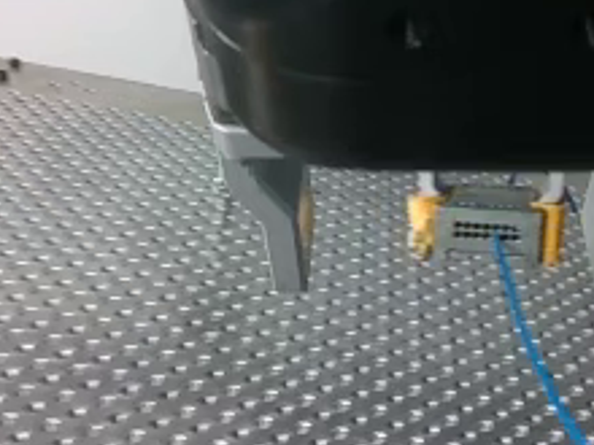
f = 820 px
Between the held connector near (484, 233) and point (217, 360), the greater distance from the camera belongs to point (217, 360).
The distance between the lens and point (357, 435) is 0.430 m.
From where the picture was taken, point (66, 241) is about 0.546 m away.
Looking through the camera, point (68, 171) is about 0.622 m away.
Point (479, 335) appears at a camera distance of 0.514 m.
